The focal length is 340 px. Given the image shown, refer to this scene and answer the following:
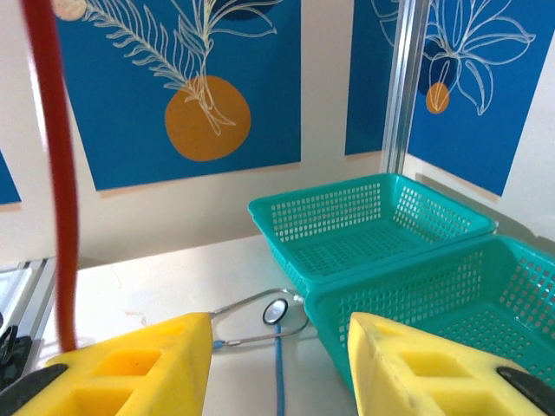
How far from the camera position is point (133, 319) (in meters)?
0.518

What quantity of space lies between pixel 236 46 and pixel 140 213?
370 millimetres

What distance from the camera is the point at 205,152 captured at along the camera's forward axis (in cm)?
67.1

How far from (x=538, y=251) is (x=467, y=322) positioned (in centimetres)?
13.8

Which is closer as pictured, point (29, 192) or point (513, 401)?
point (513, 401)

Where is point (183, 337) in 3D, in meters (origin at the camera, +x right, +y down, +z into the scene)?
(-0.021, 0.029, 0.076)

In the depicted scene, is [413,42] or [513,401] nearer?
[513,401]

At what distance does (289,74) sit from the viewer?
2.161 ft

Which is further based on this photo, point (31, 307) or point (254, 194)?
point (254, 194)

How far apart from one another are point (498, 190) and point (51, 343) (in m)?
0.742

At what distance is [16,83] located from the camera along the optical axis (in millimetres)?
530

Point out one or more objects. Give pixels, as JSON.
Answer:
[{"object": "red cable", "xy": [54, 173]}]

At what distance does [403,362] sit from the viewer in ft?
0.219

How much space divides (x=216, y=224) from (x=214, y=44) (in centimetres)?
35.9

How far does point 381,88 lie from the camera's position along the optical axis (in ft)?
2.414

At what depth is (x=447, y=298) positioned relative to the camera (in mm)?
497

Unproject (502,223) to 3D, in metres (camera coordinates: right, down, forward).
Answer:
(0.391, 0.026, 0.582)

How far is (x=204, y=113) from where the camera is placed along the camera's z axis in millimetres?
639
